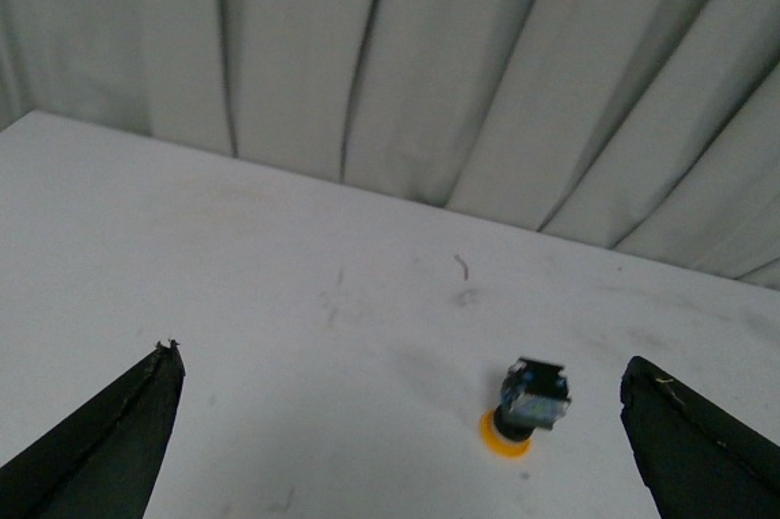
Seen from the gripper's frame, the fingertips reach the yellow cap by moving 10.2 cm right, 25.7 cm down and 18.7 cm forward.
